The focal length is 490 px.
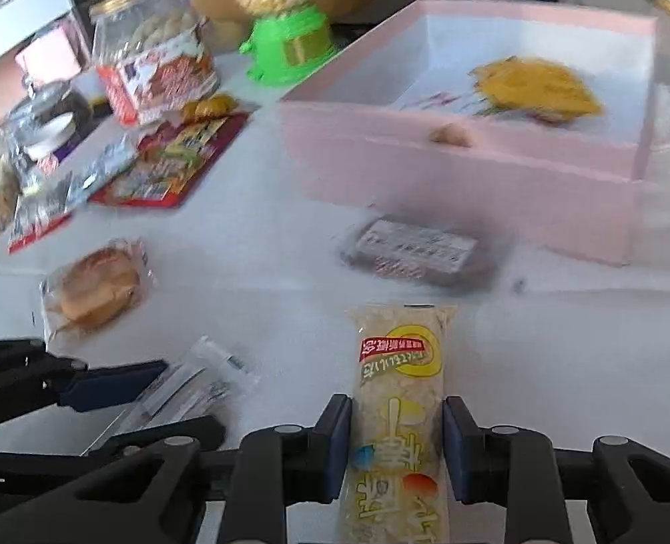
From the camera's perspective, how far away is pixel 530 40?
34.0 centimetres

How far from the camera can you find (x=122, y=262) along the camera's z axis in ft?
0.950

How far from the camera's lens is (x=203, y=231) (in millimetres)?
316

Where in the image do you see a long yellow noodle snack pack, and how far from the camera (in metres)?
(399, 427), 0.125 metres

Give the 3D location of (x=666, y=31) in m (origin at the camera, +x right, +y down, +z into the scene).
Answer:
(0.498, -0.384, 0.578)

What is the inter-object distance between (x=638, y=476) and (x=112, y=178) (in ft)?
1.361

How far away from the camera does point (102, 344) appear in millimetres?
267

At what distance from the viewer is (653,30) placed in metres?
0.276

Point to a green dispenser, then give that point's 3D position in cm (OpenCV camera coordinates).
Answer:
(284, 33), at (-5.3, -22.6, 43.5)

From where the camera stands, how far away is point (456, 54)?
38.5 centimetres

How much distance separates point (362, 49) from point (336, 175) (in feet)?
0.362

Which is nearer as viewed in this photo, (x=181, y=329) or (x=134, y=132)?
(x=181, y=329)

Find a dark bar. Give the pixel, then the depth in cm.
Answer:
(421,253), 24.6 cm

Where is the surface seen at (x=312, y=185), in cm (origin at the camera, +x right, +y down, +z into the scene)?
(-1.4, -5.3, 30.4)

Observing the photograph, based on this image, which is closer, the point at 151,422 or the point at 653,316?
the point at 653,316

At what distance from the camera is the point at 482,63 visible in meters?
0.377

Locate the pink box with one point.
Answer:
(474, 173)

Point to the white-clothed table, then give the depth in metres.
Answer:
(588, 347), 0.192 metres

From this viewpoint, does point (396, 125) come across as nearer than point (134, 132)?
Yes

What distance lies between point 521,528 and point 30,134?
2.634ft

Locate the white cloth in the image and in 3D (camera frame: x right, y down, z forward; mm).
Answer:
(621, 360), at (120, 37, 183)

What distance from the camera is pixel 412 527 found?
109 mm
